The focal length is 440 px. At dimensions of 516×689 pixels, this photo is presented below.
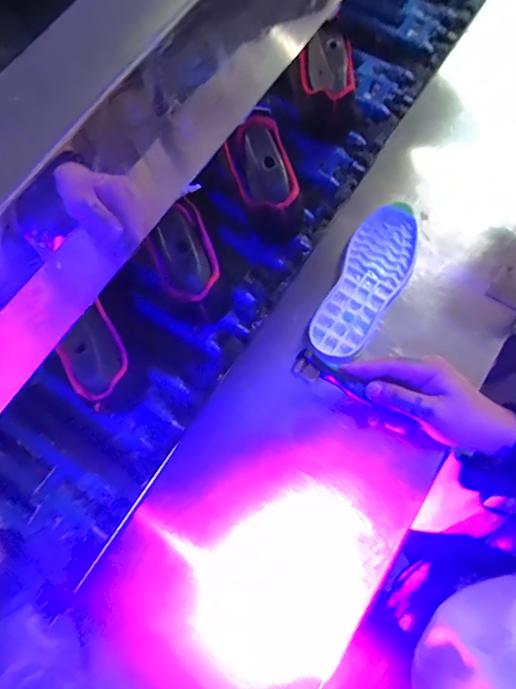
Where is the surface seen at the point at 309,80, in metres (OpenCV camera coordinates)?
(0.068, -0.345, 0.569)

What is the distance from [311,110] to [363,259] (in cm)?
23.6

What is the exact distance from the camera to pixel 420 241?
1.730 feet

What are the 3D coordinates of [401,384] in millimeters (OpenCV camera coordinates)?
(138, 38, 418)

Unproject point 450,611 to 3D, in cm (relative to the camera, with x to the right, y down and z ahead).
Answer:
(18.1, 25.1, 40.9)

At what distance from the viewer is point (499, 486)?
1.481ft

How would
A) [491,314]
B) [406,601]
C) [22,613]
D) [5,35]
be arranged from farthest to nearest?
[491,314], [406,601], [22,613], [5,35]

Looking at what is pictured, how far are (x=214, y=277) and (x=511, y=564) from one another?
0.446m

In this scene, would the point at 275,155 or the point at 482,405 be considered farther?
the point at 275,155

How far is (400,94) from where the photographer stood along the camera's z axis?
0.638m

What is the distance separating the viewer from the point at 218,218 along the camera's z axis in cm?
57.2

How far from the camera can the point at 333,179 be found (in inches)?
23.70

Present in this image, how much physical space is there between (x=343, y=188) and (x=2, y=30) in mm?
477

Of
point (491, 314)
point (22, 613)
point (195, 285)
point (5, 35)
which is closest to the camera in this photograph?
point (5, 35)

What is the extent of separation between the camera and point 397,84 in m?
0.644

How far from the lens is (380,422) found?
1.456 feet

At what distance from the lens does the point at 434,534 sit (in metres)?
0.548

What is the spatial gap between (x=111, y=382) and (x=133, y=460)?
11.6 centimetres

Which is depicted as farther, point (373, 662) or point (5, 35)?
point (373, 662)

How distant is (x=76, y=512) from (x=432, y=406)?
1.286 ft

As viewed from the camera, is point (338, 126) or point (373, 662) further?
point (338, 126)

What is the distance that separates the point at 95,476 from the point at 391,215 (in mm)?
463

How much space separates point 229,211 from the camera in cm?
57.9
